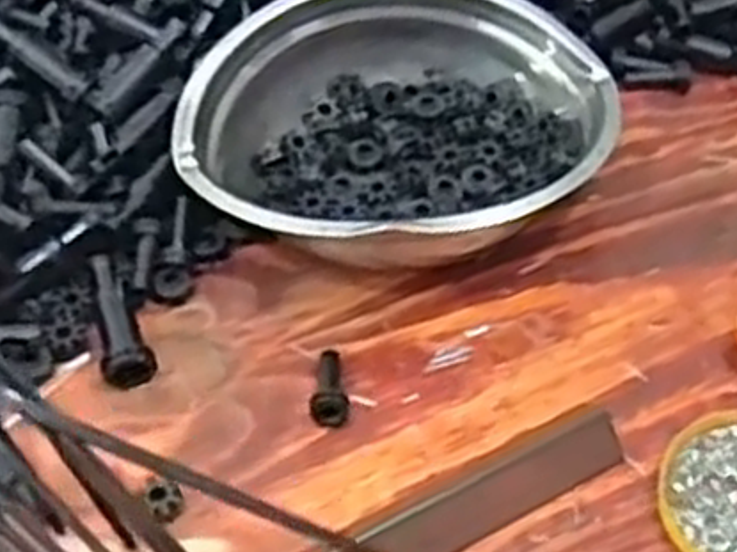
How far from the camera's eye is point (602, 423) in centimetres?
57.4

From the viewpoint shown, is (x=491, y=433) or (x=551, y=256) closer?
(x=491, y=433)

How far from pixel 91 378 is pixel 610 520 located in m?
0.251

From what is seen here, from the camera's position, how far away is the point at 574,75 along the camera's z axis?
68.1 centimetres

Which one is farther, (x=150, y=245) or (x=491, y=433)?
(x=150, y=245)

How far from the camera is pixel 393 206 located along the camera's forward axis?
0.673m

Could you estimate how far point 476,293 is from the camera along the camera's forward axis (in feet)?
2.119

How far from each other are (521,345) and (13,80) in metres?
0.301

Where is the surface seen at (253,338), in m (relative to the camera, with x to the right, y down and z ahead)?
(-0.055, 0.030, 0.631)

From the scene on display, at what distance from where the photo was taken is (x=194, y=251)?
0.657m

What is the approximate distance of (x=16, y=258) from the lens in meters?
0.642

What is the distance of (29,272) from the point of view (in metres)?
0.635

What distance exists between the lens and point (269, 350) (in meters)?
0.625

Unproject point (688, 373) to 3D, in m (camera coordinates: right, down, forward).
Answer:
(0.156, 0.048, 0.605)

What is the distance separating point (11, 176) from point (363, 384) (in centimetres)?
21.1

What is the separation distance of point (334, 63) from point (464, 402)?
0.234 meters

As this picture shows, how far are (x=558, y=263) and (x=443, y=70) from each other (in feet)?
0.466

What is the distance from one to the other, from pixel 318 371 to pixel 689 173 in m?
0.249

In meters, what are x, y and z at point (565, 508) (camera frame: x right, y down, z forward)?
(0.089, 0.105, 0.563)

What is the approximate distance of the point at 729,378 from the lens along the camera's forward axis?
60.3 centimetres

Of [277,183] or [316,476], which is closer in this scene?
[316,476]
